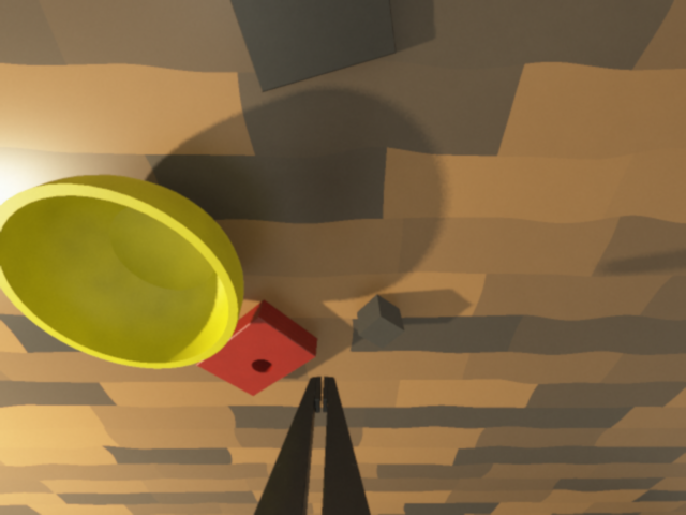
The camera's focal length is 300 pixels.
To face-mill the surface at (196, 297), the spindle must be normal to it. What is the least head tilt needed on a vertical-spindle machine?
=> Approx. 39 deg
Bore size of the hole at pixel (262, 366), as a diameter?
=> Approx. 1.6 centimeters
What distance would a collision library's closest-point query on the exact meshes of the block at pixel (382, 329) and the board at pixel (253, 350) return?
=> Approx. 3.9 centimeters
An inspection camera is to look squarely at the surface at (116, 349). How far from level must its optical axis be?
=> Approx. 2 deg
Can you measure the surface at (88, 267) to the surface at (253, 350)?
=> Approx. 10.8 centimeters
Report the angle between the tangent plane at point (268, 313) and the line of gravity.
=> Approx. 0 deg
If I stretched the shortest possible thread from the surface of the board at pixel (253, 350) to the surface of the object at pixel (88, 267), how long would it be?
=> Approx. 1.8 centimeters
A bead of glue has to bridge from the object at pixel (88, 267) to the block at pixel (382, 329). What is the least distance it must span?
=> Approx. 7.6 centimeters
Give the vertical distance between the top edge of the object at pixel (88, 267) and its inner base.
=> Approx. 4.0 centimeters
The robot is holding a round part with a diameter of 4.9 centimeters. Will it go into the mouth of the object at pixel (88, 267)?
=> Yes
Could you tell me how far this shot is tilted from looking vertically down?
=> Approx. 33 deg
